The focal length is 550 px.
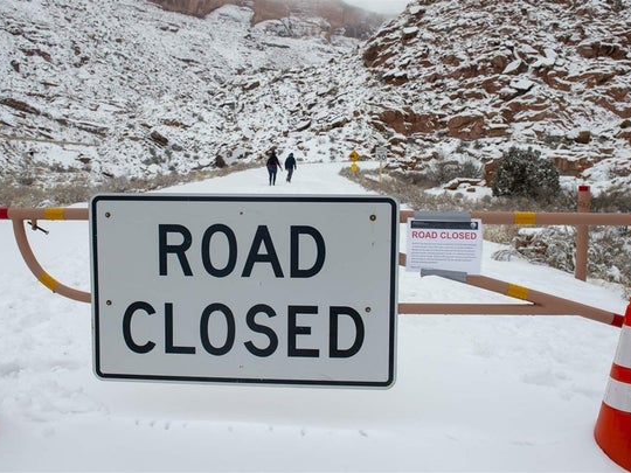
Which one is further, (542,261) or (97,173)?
(97,173)

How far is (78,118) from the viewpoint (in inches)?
2077

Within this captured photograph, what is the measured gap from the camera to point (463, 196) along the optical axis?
20589 millimetres

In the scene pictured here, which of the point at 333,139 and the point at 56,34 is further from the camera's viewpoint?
the point at 56,34

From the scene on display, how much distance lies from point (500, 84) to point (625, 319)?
4335 cm

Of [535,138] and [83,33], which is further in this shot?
[83,33]

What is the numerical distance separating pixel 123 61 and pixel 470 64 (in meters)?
43.9

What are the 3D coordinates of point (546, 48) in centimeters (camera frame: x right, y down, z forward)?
(1819, -1485, 4379)

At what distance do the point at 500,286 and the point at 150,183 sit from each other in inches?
942

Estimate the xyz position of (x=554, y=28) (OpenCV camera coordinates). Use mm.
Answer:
(19803, -17255, 46046)

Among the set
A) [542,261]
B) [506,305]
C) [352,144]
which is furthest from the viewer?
[352,144]

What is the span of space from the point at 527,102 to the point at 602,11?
14042 mm

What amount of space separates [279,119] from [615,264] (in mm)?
46191

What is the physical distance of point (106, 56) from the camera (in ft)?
219

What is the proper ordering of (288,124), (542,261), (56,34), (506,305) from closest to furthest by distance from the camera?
1. (506,305)
2. (542,261)
3. (288,124)
4. (56,34)

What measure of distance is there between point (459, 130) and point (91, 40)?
50.1 metres

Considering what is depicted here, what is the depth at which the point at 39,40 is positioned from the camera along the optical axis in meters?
60.6

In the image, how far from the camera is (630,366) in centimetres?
261

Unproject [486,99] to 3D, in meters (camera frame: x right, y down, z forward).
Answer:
(12.95, -10.35, 41.91)

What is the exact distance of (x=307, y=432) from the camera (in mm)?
2826

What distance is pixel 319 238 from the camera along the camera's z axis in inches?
90.3

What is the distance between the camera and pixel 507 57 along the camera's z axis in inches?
1725

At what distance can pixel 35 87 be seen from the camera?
178 ft
